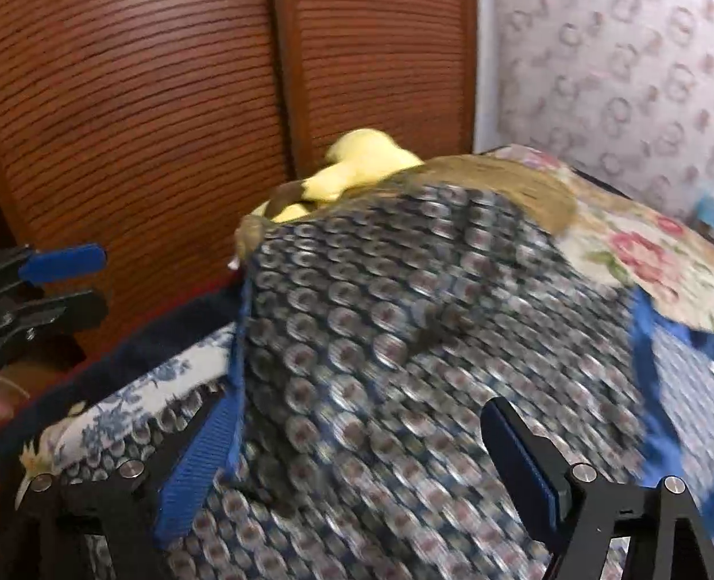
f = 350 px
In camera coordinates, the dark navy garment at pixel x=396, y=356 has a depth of 20.0 centimeters.
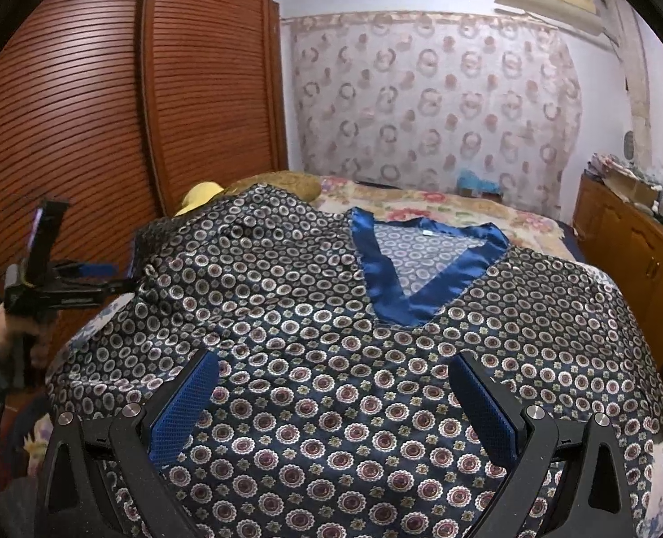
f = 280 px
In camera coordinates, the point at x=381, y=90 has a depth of 173.7 centimeters.
